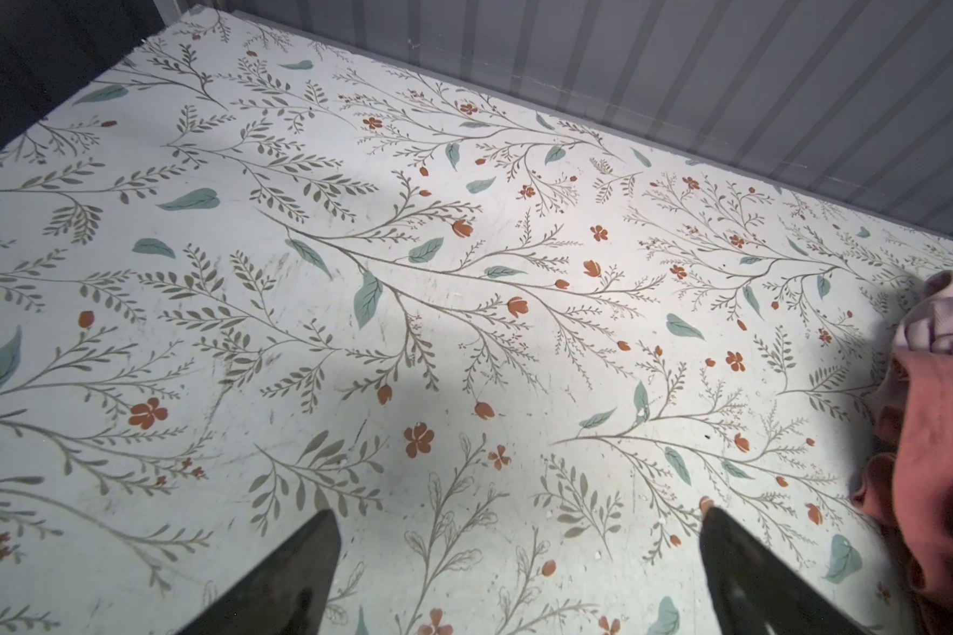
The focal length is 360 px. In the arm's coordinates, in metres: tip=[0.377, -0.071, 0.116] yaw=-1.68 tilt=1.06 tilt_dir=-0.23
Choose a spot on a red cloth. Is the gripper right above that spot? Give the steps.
Red cloth: at (940, 464)
Where the gripper would land: (469, 555)
Gap right in the image: about 0.275 m
Gap up in the image: about 0.042 m
Image right, in the arm's axes = (cos(yaw), sin(yaw)) = (cos(-1.68), sin(-1.68)) = (-0.109, -0.994)
Image up, in the arm's axes = (-sin(yaw), cos(yaw)) = (0.994, -0.109)
Move = gap right * image right + gap up * image up = 0.275 * (-0.109, -0.994) + 0.042 * (0.994, -0.109) = (0.012, -0.278) m
Goal = tip + move = (0.377, -0.071) + (0.012, -0.278) = (0.389, -0.349) m
Distance to move = sqrt(0.012^2 + (-0.278)^2) = 0.278 m
Lined up (within 0.02 m)? 0.278 >= 0.02, so no
